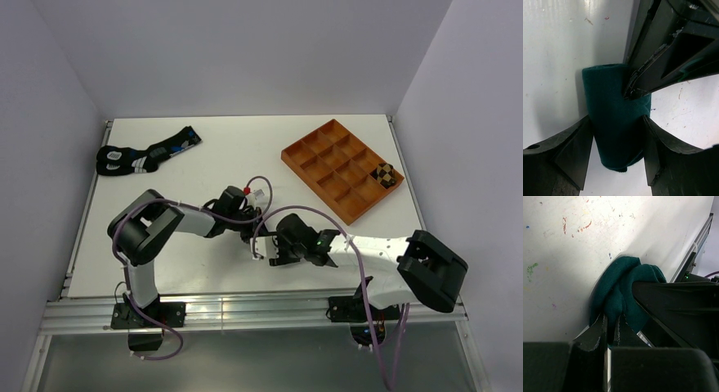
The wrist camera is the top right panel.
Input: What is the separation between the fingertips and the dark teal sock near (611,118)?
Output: Approximately 2 cm
